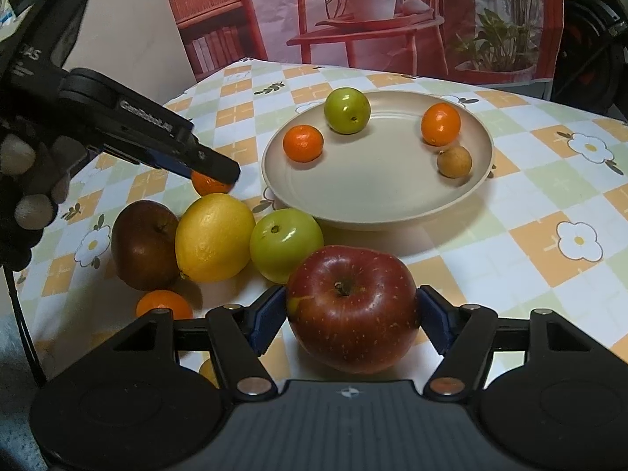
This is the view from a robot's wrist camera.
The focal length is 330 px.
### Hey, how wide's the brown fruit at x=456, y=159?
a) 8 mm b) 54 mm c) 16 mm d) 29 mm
d) 29 mm

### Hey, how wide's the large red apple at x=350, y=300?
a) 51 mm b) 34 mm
a) 51 mm

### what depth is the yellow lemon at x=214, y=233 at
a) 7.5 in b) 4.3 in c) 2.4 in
a) 7.5 in

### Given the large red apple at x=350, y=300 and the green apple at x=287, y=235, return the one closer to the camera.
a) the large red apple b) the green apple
a) the large red apple

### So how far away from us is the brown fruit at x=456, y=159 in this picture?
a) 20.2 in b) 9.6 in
b) 9.6 in

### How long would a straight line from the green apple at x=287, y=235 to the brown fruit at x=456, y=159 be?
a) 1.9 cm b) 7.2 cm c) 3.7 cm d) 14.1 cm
d) 14.1 cm

